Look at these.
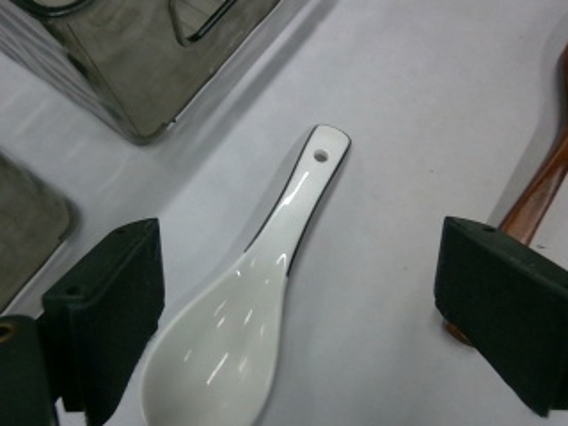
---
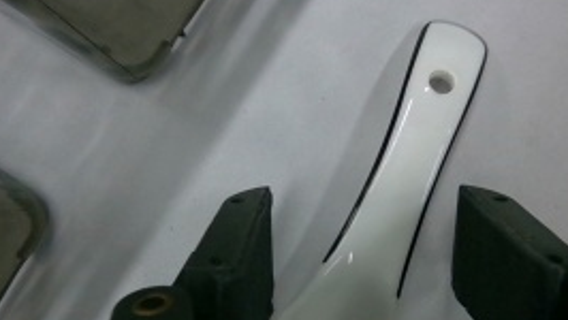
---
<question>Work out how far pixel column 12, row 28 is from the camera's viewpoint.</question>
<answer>The camera is 13.0 centimetres from pixel column 12, row 28.</answer>
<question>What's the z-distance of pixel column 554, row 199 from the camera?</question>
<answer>Roughly 11.0 centimetres from the viewpoint.</answer>
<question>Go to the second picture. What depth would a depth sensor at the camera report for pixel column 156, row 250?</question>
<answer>Maybe 11.7 centimetres.</answer>
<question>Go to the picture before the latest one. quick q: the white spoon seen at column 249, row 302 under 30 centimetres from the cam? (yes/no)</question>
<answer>Yes.</answer>
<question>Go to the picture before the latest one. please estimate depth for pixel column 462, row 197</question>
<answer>Maybe 16.8 centimetres.</answer>
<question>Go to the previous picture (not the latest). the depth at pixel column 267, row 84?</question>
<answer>Roughly 17.7 centimetres.</answer>
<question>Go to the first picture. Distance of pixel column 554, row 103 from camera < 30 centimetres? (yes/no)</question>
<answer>Yes.</answer>
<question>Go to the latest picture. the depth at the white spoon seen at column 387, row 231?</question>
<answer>Looks like 10.9 centimetres.</answer>
